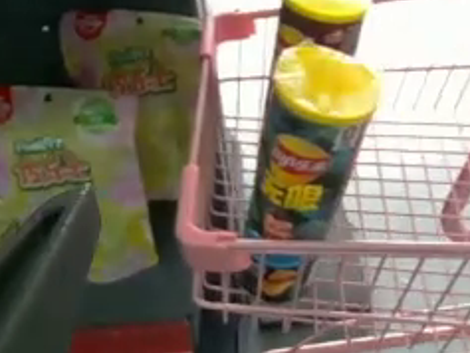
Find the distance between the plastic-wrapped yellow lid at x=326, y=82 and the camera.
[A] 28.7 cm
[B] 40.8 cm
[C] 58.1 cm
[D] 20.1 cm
B
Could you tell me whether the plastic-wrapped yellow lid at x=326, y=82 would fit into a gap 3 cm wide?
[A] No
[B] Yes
A
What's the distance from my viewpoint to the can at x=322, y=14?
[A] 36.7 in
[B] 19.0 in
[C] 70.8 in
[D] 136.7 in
B
